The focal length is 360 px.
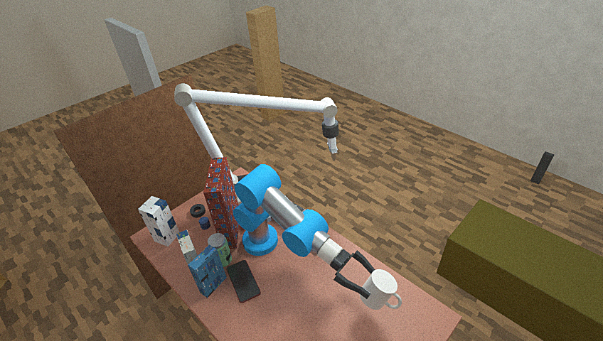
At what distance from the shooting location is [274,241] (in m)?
1.351

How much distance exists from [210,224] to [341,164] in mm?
1669

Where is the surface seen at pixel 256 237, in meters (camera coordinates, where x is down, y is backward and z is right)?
(0.248, -1.316, -0.166)

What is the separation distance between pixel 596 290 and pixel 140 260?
2.243 m

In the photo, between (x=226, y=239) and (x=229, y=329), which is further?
(x=226, y=239)

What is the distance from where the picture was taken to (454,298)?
2.026 metres

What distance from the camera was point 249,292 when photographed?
4.016 ft

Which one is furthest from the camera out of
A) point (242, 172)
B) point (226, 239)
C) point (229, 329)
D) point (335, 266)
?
point (242, 172)

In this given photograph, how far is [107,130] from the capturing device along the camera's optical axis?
1.476m

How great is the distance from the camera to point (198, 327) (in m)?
1.977

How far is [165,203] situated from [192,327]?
99.7 centimetres

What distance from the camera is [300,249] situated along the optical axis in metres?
1.104

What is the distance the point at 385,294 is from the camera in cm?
100.6

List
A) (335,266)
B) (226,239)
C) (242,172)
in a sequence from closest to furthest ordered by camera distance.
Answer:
(335,266) < (226,239) < (242,172)

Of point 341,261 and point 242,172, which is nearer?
point 341,261

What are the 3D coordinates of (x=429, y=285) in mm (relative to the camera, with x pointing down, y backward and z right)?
(673, -2094, 748)

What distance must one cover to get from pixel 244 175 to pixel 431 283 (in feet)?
4.249

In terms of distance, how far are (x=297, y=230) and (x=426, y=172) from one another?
6.619 ft

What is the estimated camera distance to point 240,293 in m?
1.224

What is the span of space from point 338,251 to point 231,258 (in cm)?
45.4

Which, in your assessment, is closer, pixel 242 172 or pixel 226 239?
pixel 226 239

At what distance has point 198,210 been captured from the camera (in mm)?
1542

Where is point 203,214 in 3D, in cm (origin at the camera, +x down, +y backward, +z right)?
(18.6, -151.7, -41.8)
